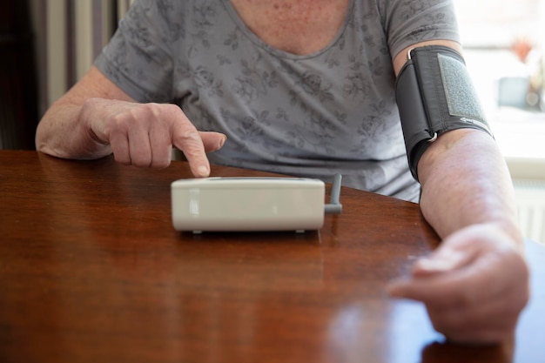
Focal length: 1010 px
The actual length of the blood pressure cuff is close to six inches.
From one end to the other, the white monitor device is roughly six inches.
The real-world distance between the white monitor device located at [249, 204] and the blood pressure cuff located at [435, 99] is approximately twelve inches.
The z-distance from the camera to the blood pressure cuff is forty-four inches.
